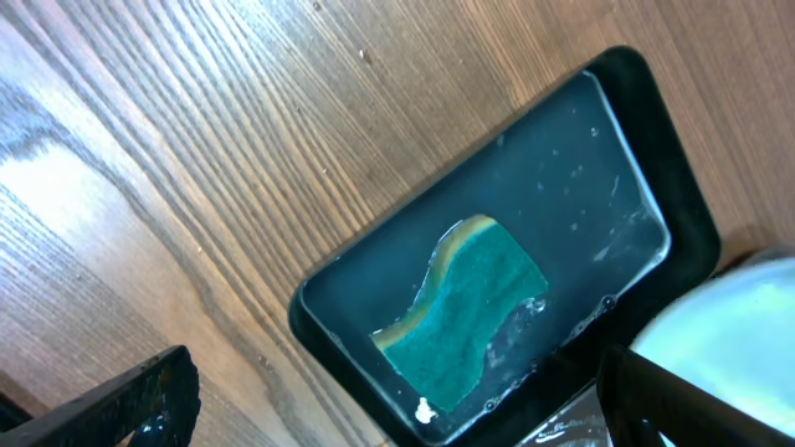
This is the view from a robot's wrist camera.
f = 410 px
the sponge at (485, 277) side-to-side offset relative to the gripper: 56mm right
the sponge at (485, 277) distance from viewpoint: 261mm
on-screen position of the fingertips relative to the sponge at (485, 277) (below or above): below
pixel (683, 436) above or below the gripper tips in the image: below
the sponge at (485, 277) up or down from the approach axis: down
